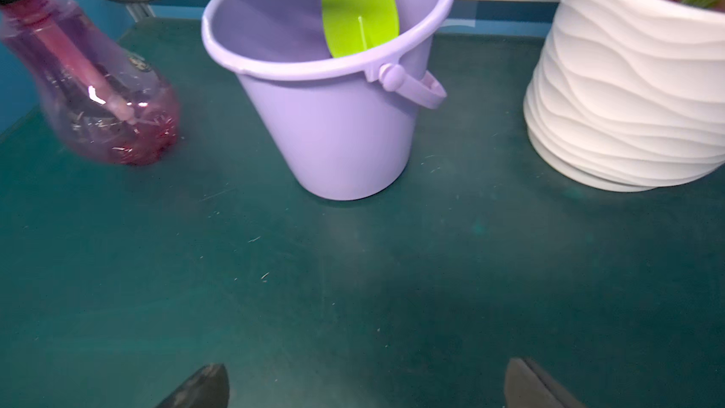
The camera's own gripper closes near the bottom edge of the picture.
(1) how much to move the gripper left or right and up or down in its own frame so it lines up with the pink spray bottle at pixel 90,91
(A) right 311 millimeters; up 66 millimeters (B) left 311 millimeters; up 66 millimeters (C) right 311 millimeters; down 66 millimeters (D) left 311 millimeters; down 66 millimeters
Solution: B
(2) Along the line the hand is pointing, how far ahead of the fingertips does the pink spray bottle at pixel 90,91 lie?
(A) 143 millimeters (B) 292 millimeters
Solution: B
